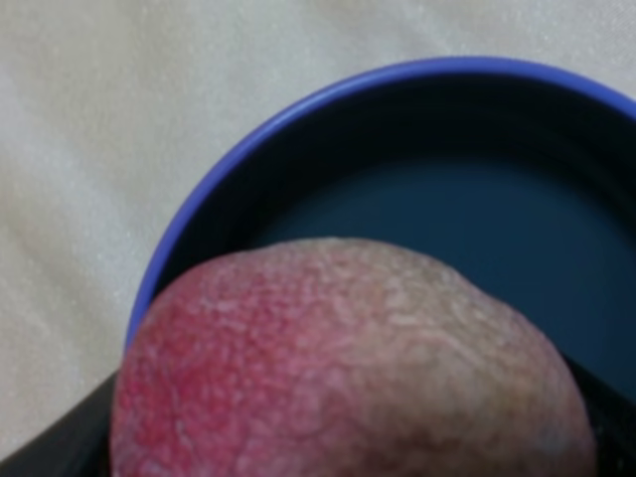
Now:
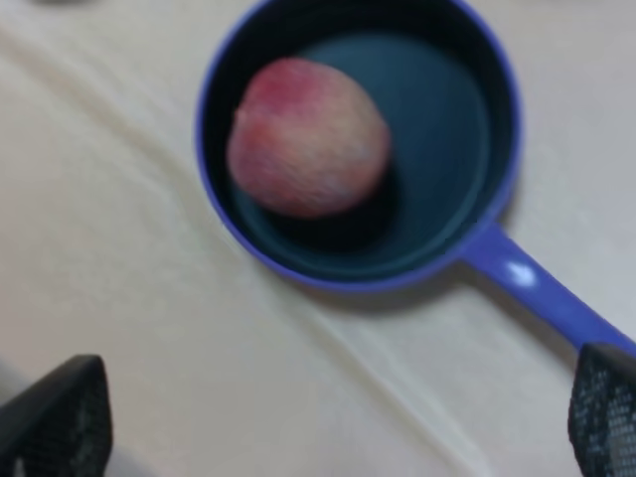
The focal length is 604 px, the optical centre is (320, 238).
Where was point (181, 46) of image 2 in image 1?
[131, 58]
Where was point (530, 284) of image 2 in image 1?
out of view
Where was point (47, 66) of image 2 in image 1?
out of view
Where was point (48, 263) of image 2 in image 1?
out of view
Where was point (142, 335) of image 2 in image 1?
out of view
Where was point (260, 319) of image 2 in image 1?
out of view
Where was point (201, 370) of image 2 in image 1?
out of view
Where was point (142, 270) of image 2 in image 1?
out of view
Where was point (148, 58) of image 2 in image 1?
[65, 65]
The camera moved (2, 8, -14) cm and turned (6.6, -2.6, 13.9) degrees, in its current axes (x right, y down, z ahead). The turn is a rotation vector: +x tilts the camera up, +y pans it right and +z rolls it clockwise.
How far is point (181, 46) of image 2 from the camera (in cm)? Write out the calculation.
Match in image 1: (131, 58)
Lens distortion: small
Corrected for the turn = (131, 58) rotated by (-6.6, 2.6, -13.9) degrees = (136, 178)
Shift in y = 178 - 46 = 132 px
Pixels from centre = 178 - 238 = -60 px
Depth = (focal length × move down - pixels from centre × move ahead) / shift = (604 × 8 - (-60) × (-14)) / 132 = (4832 - 840) / 132 = 3992 / 132 = 30.2 cm
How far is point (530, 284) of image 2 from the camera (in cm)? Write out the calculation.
Match in image 1: out of view, so can't triangulate
Depth ≈ 26.6 cm
